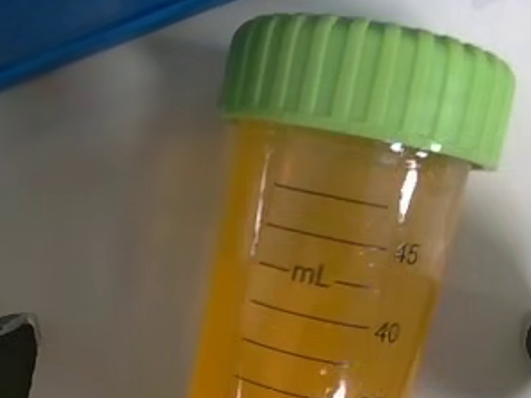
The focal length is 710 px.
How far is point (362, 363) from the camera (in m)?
0.086
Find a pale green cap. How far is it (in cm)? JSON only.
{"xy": [416, 88], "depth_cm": 7.8}
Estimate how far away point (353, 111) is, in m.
0.079
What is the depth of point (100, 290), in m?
0.107
